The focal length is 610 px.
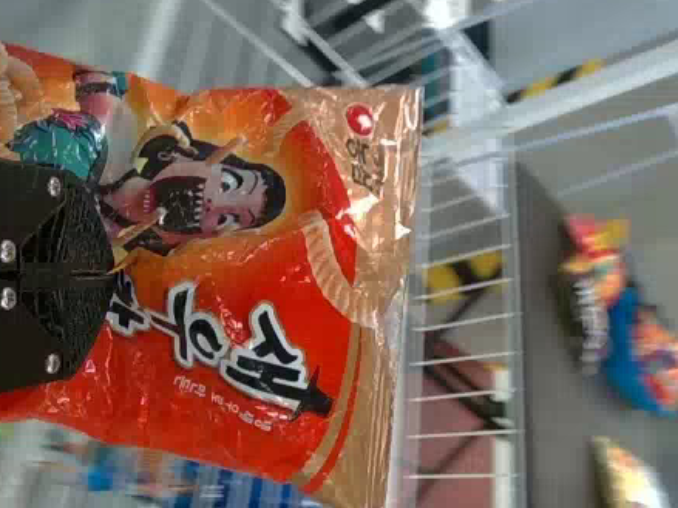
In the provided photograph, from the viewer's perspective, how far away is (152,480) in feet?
1.301

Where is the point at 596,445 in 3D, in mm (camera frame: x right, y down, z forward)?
(530, 396, 1256)

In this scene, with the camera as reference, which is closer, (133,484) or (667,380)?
(133,484)

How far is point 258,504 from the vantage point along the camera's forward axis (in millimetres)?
388

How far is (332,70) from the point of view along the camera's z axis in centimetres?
224.2

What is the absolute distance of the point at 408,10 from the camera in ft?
9.234

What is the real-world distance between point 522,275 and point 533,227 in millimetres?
149

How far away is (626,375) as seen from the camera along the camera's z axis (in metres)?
1.401

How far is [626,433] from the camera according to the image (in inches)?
55.81

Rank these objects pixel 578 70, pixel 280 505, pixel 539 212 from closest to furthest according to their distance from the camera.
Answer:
pixel 280 505 → pixel 539 212 → pixel 578 70

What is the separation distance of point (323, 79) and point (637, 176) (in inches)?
42.89

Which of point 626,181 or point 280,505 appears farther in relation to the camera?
point 626,181

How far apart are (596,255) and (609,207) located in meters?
0.353

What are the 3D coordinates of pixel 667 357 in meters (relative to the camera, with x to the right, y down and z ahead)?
(0.755, 0.239, 1.411)

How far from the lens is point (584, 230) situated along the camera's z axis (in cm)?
141.8

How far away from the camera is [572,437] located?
1.167 m

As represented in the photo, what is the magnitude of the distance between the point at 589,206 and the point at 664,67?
1.368 m
